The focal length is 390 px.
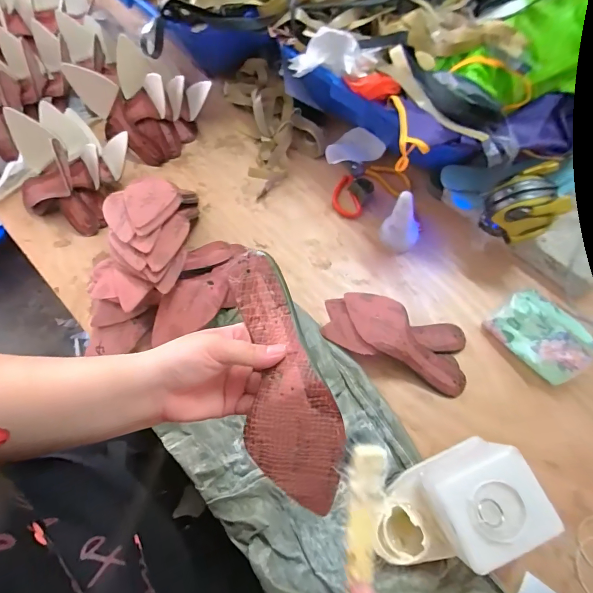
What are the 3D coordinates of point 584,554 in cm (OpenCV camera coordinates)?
(38.1, 34.1, 51.0)

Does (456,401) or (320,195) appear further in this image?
(320,195)

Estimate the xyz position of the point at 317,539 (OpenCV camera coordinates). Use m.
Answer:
(0.028, 0.327, 0.519)

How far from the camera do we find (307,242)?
2.425ft

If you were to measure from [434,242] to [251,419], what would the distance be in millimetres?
541

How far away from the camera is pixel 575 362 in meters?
0.555

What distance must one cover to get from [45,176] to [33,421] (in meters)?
0.605

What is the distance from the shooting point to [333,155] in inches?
30.15

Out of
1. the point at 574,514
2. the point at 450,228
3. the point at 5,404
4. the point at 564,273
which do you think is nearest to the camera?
the point at 5,404

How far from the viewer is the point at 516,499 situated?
1.414 feet

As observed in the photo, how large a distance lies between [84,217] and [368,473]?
2.377 feet

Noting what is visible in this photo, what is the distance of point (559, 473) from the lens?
554mm

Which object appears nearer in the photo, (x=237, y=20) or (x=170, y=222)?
(x=170, y=222)

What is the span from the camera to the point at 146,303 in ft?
2.039

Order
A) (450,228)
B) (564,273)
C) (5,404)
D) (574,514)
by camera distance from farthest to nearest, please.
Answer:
(450,228)
(564,273)
(574,514)
(5,404)

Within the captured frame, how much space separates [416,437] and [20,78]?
3.502 ft

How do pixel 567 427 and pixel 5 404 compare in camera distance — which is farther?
pixel 567 427

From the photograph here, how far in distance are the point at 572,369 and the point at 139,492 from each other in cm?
64.9

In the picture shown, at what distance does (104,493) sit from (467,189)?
766 mm

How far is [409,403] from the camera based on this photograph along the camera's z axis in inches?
23.78

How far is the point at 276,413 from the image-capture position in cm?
30.4

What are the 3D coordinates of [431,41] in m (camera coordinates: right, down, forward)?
(0.223, -0.422, 0.638)

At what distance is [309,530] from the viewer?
0.523 meters
